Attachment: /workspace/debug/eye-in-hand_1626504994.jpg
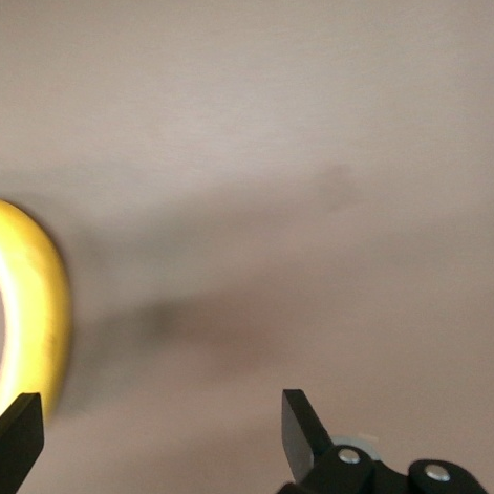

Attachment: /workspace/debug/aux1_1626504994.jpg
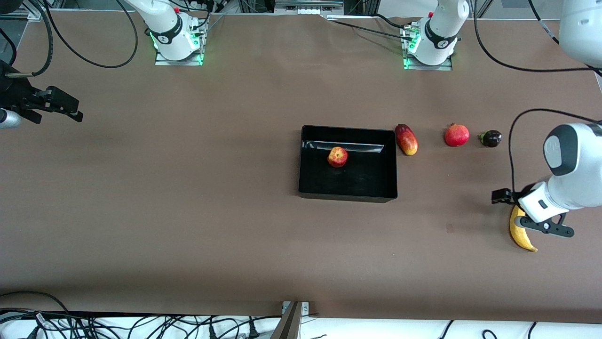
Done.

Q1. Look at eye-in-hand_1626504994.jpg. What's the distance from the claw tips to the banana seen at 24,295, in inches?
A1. 5.8

